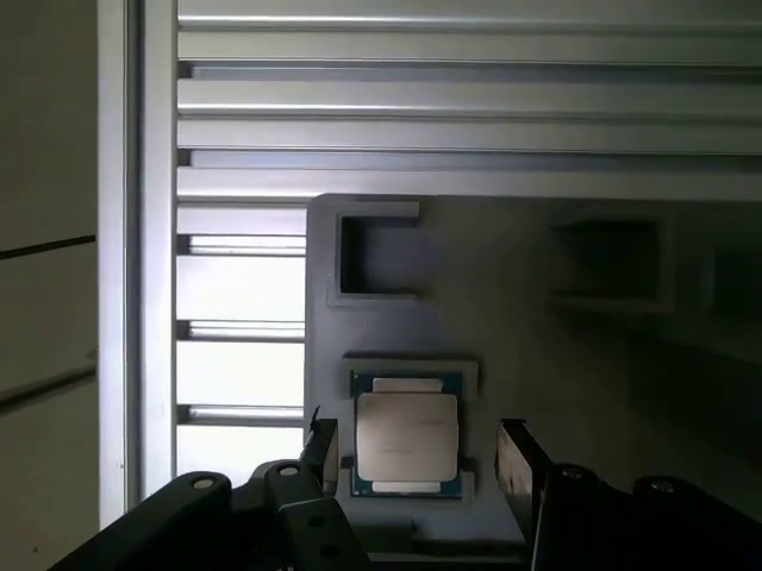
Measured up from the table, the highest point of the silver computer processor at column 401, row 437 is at 0.7 inches.
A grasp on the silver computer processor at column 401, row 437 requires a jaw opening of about 1.7 inches.
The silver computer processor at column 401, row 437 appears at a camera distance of 7.7 inches.
